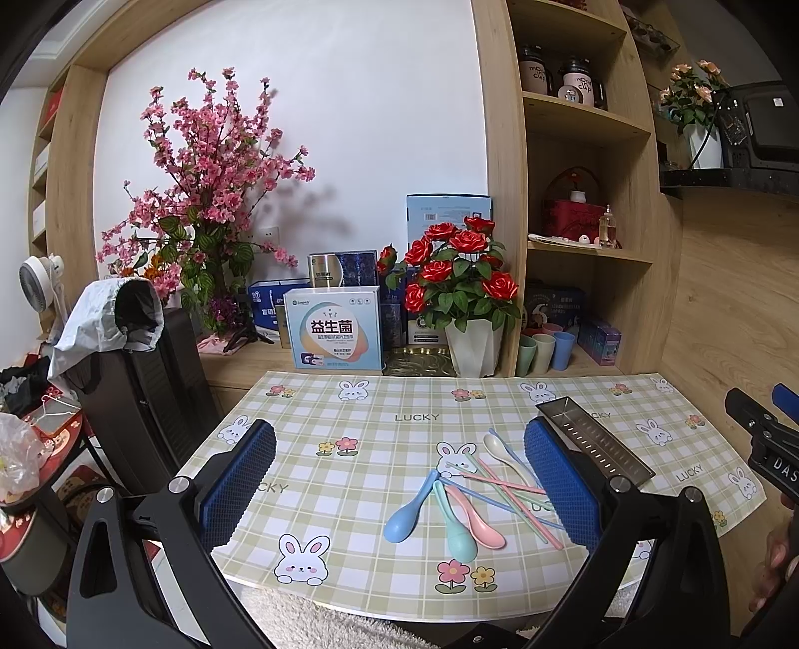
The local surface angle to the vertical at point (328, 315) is 0 deg.
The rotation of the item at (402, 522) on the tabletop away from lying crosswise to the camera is 57 deg.
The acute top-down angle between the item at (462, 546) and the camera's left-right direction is 75 deg.
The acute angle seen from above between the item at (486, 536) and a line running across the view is 62 deg.
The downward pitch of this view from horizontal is 19 deg.
